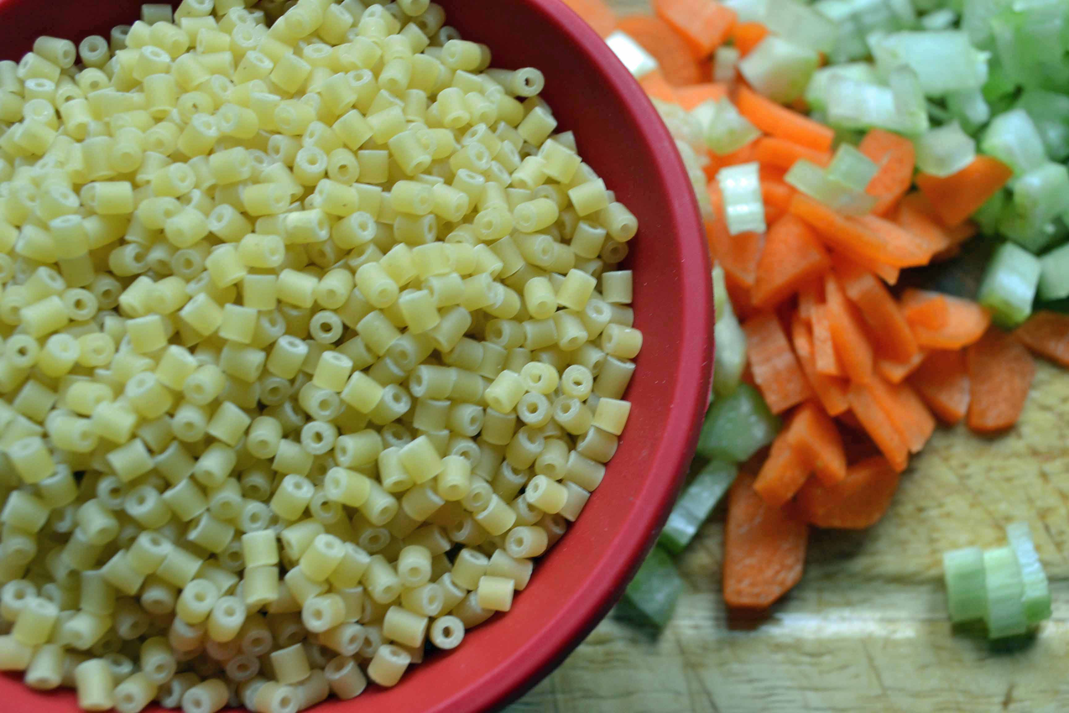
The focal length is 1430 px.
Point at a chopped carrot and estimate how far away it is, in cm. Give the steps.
Location: (759, 548)
Endpoints: (752, 476), (764, 607)
Apparent size = sqrt((764 - 752)^2 + (607 - 476)^2) = 132 px
Physical size ≈ 2.7 cm
Distance from the camera = focal length * physical size / apparent size = 1430 * 2.7 / 132 = 29.3 cm
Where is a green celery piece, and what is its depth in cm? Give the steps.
Location: (1029, 573)
Endpoints: (1017, 523), (1042, 620)
Apparent size = sqrt((1042 - 1017)^2 + (620 - 523)^2) = 100 px
Physical size ≈ 2.0 cm
Distance from the camera = focal length * physical size / apparent size = 1430 * 2.0 / 100 = 28.6 cm
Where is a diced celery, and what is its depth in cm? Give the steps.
Location: (932, 59)
Endpoints: (869, 44), (987, 73)
Apparent size = sqrt((987 - 869)^2 + (73 - 44)^2) = 122 px
Physical size ≈ 2.6 cm
Distance from the camera = focal length * physical size / apparent size = 1430 * 2.6 / 122 = 30.5 cm
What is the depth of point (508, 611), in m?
0.24
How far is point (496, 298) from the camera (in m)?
0.24
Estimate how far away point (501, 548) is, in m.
0.24
